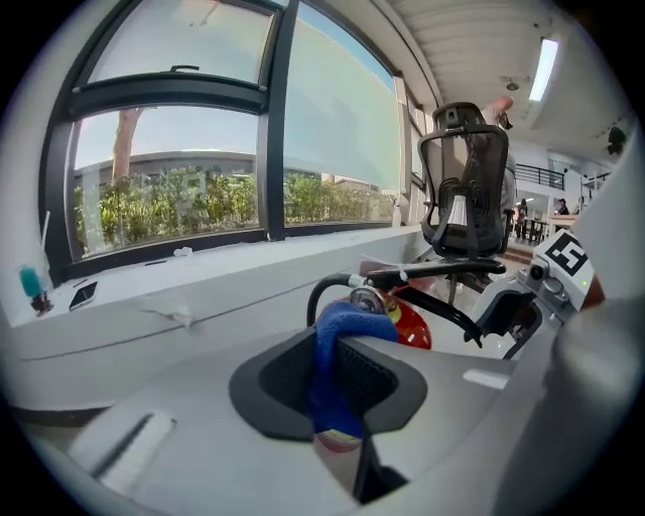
In this picture, how far from the camera is the spot at [296, 147]?
A. 345 millimeters B. 708 millimeters
B
What depth would a depth sensor at the camera report for the blue cloth at [348, 328]?
A. 13 millimeters B. 25 millimeters C. 48 millimeters D. 92 millimeters
D
Could you estimate how far the spot at [406, 187] is from the camera?
A. 2390 millimeters B. 5163 millimeters C. 1626 millimeters D. 3513 millimeters
C
Looking at this photo, is the spot at [216, 251] or the spot at [439, 154] farther from where the picture was taken?
A. the spot at [216, 251] B. the spot at [439, 154]
B
what is distance of the spot at [318, 276] to the camera
A. 180 millimeters B. 300 millimeters C. 500 millimeters
C
I'd like to know the distance between the spot at [296, 147] and the blue cloth at [348, 328].
A. 488 millimeters B. 888 millimeters C. 1618 millimeters D. 2949 millimeters
B
